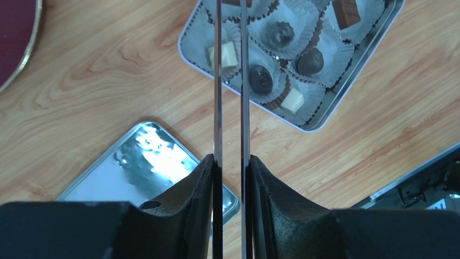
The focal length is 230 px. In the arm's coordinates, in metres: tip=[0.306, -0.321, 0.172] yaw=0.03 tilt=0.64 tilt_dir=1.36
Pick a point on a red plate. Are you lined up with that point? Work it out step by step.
Red plate: at (19, 11)
Going straight down, the gripper lands at: (211, 115)
Offset right in the image ≈ -0.191 m
Offset up in the image ≈ 0.113 m
Image right, in the arm's axes = (cos(yaw), sin(yaw)) = (cos(0.03), sin(0.03)) = (1.000, 0.030)
Image up, in the arm's axes = (-sin(yaw), cos(yaw)) = (-0.030, 1.000)
Move = offset right × image right + offset up × image up = -0.191 × (1.000, 0.030) + 0.113 × (-0.030, 1.000) = (-0.194, 0.107) m
Goal = tip + move = (0.306, -0.321) + (-0.194, 0.107) = (0.112, -0.214) m
Distance to move = √((-0.194)² + 0.107²) = 0.222 m
Lined up (within 0.02 m)? 0.222 ≥ 0.02, so no
